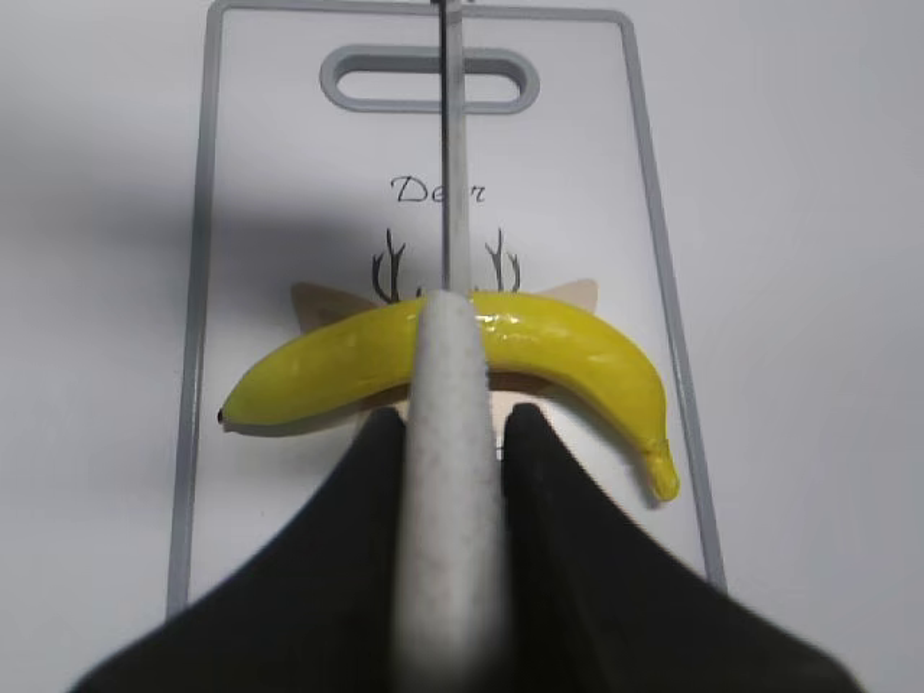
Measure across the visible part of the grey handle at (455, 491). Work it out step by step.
True size ~ 1.4 cm
Opposite edges: (403, 491), (500, 491)
Size in pixels = 500 - 403 = 97 px
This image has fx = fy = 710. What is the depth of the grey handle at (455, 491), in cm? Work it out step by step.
Depth = focal length * true size / size in pixels = 710 * 1.4 / 97 = 10.2 cm
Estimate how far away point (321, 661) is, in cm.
5.8
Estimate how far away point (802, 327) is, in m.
0.328
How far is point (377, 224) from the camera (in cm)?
32.6
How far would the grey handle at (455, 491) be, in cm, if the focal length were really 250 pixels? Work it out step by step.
Depth = focal length * true size / size in pixels = 250 * 1.4 / 97 = 3.6 cm
